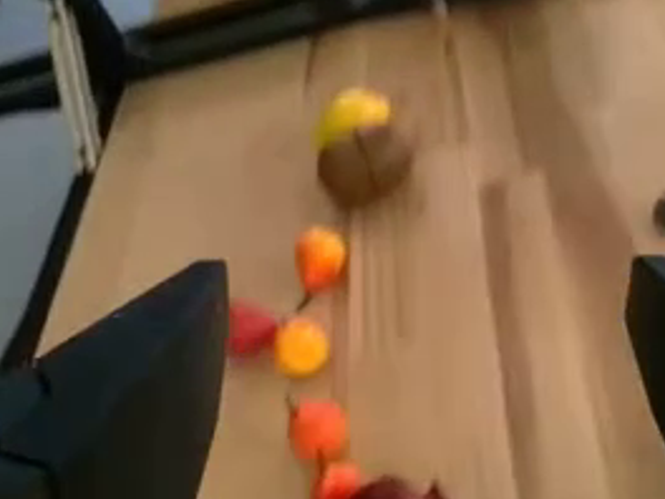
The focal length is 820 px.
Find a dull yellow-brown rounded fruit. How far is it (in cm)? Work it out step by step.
Pixel: (363, 162)
Opposite edges: (326, 186), (407, 140)
Span in pixels = √((407 − 326)² + (186 − 140)²) = 93 px
Real span ≈ 6.3 cm
Distance from the camera = focal length × real span ÷ span in pixels = 820 × 6.3 ÷ 93 = 55.5 cm
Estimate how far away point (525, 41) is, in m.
0.640
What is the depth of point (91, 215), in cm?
65.0
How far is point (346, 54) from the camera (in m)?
0.701
